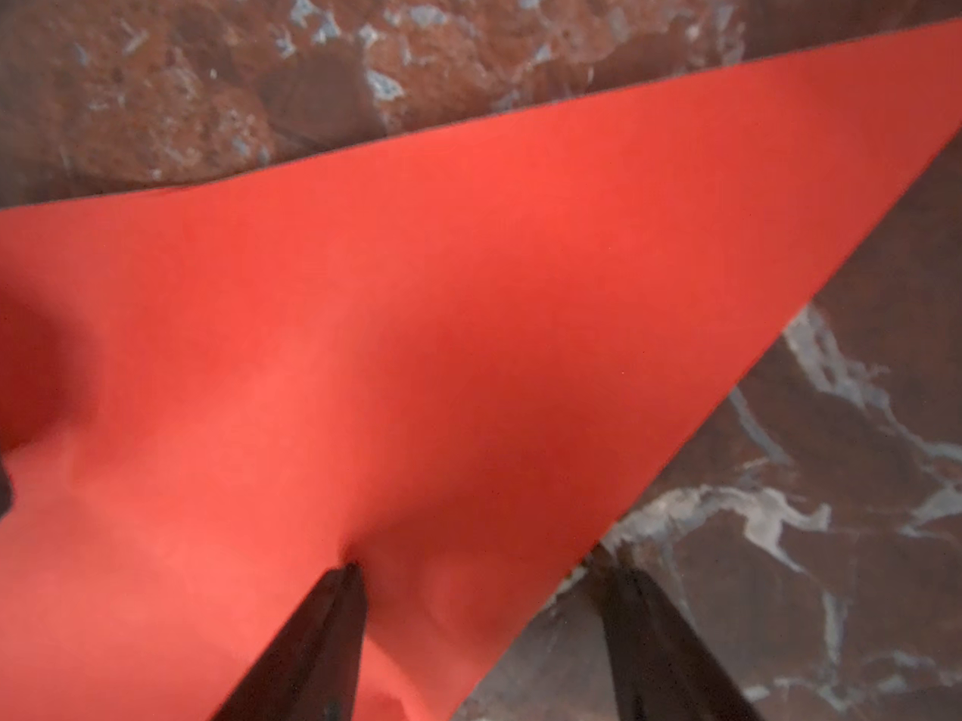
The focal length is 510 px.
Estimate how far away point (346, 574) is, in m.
0.088
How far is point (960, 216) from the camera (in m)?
0.083
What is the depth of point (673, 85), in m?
0.078
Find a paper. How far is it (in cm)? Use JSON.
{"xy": [388, 355], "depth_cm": 8.6}
